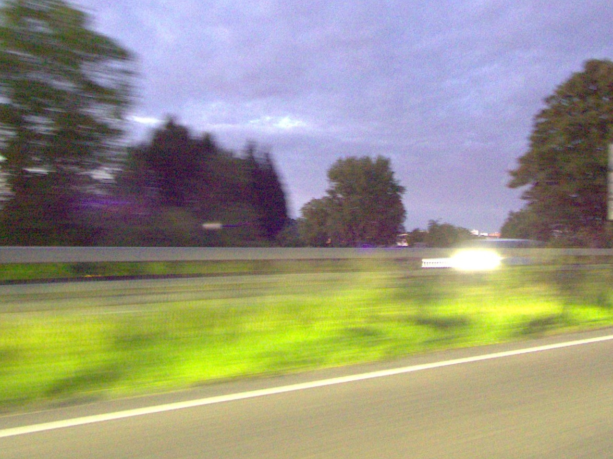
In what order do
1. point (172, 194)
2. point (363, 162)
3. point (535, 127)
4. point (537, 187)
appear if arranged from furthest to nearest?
1. point (363, 162)
2. point (535, 127)
3. point (537, 187)
4. point (172, 194)

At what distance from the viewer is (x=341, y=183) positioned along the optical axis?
72.0m

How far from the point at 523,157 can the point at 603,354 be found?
33.0m

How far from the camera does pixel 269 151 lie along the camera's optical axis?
3088cm

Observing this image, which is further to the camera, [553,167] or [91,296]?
[553,167]

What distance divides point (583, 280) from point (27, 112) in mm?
17262

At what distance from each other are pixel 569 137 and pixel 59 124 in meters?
30.8

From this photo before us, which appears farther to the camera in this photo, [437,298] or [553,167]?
[553,167]

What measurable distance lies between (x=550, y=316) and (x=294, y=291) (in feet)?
14.8

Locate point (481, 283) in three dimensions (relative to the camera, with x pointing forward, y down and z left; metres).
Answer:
(10.42, 1.07, -3.57)

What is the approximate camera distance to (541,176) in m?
35.3

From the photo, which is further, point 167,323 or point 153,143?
point 153,143

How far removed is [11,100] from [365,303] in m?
14.7

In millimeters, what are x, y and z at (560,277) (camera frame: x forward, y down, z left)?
(12313, 1122, -6100)

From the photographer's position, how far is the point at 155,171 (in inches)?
1026

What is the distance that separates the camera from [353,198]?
7153 centimetres

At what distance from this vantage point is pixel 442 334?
7.00 meters

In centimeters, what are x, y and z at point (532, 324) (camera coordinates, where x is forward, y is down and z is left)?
(816, 147, -361)

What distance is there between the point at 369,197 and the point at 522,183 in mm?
35146

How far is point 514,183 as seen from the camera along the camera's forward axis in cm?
3771

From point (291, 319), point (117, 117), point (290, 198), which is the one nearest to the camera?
point (291, 319)

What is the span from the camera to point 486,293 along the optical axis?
28.4ft

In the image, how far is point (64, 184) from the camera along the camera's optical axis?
73.8 ft
